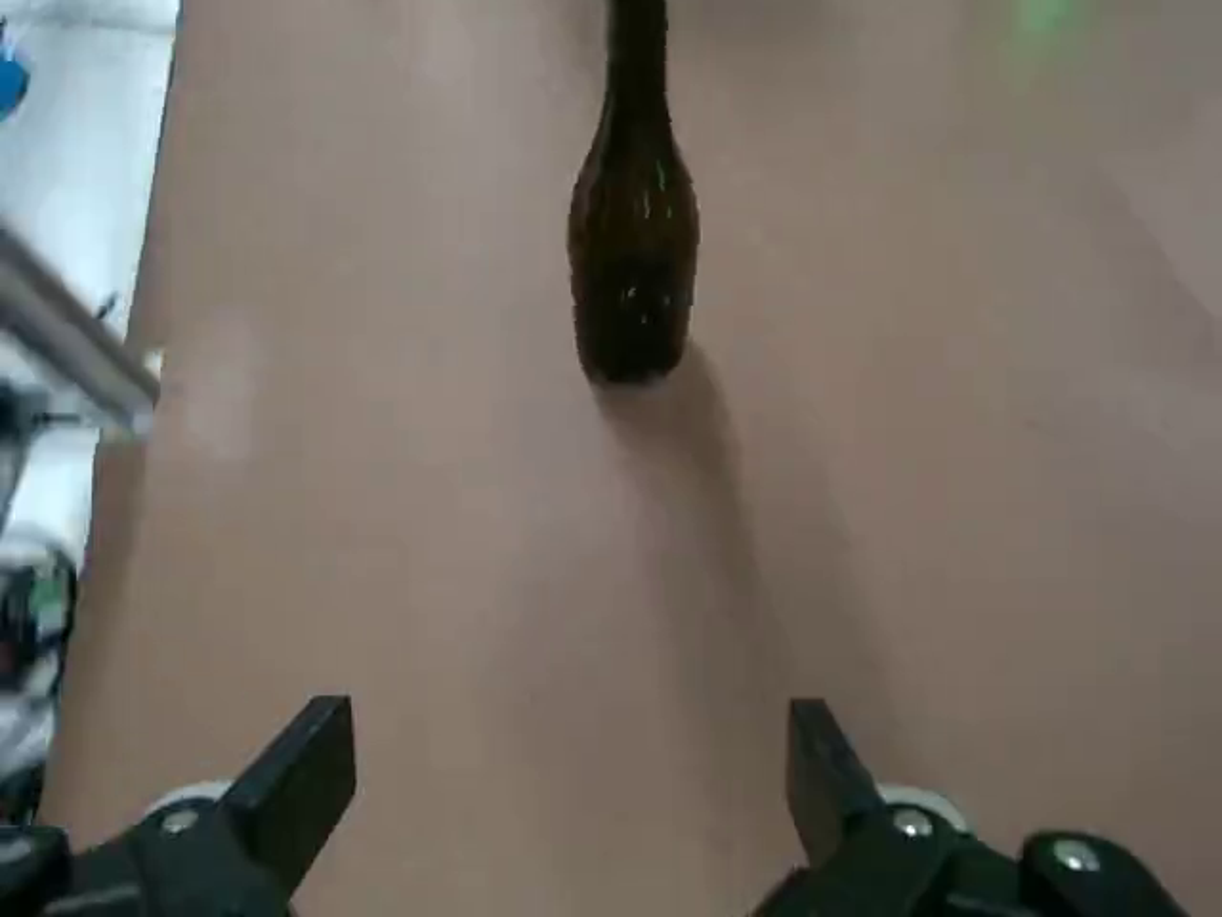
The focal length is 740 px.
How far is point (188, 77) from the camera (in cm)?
73.2
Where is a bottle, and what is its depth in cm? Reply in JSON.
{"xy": [632, 247], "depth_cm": 45.0}
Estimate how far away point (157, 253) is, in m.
0.63
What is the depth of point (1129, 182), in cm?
65.3
